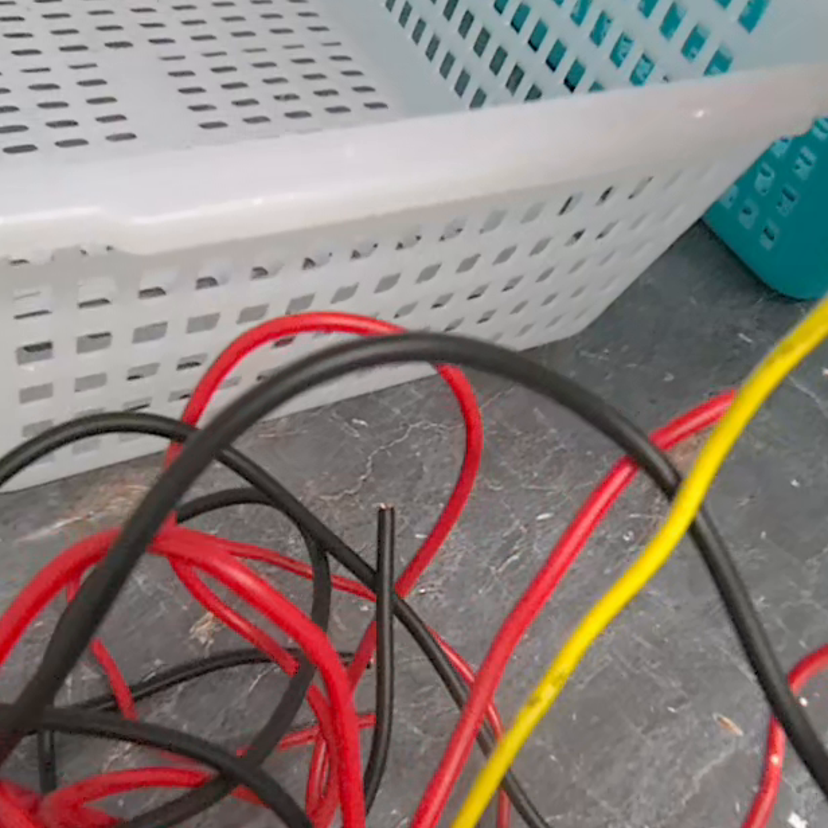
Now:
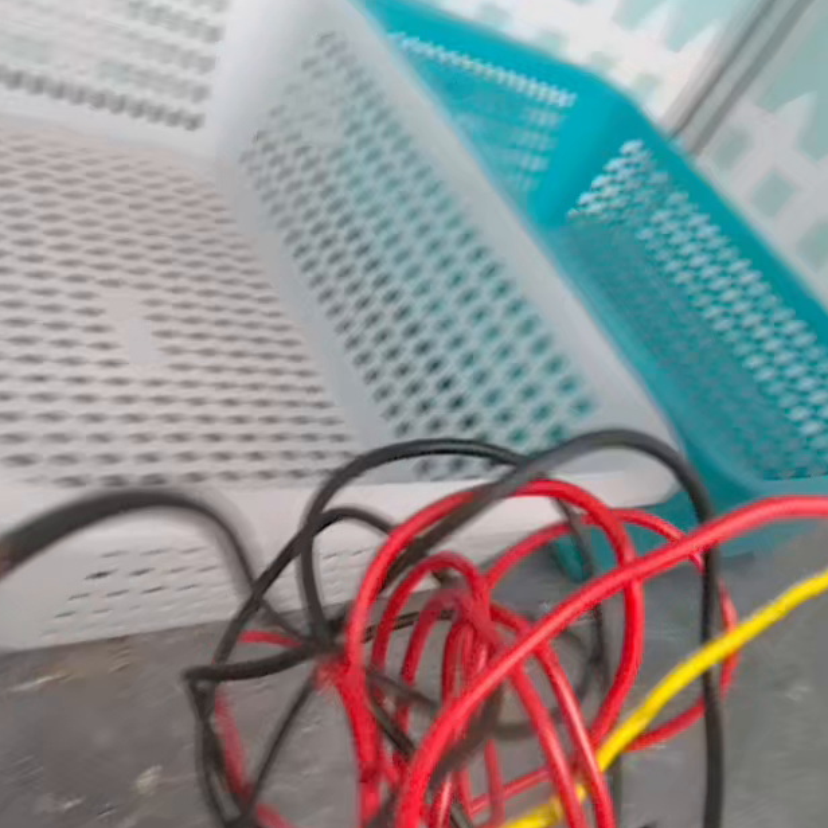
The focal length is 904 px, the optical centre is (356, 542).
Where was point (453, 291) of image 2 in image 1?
out of view
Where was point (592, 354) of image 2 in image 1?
out of view
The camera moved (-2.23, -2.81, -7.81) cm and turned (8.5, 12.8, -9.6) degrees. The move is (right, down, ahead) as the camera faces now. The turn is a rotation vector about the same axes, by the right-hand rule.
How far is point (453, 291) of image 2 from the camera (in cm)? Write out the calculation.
Match in image 1: out of view, so can't triangulate
Depth by eye ≈ 38.6 cm
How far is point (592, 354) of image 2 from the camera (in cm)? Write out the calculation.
Match in image 1: out of view, so can't triangulate
Depth by eye ≈ 34.3 cm
